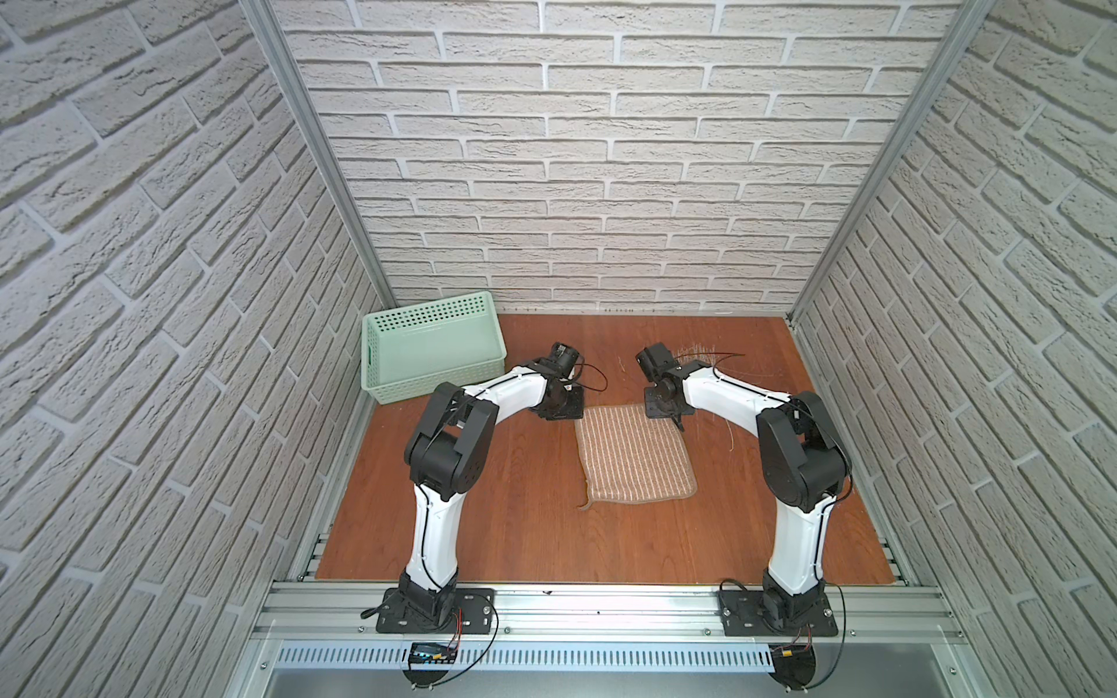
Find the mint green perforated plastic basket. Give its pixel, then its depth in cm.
(401, 352), 115.8 cm
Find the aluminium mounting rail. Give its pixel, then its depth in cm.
(597, 621), 75.7 cm
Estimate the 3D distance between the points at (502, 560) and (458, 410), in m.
0.390
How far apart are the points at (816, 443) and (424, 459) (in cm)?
51.9
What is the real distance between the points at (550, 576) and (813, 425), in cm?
54.1
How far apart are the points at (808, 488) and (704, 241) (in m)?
0.726
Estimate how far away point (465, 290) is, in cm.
120.4
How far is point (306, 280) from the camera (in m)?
0.863
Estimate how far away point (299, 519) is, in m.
0.856
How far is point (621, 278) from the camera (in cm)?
117.7
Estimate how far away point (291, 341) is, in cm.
81.5
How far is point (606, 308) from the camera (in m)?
1.267
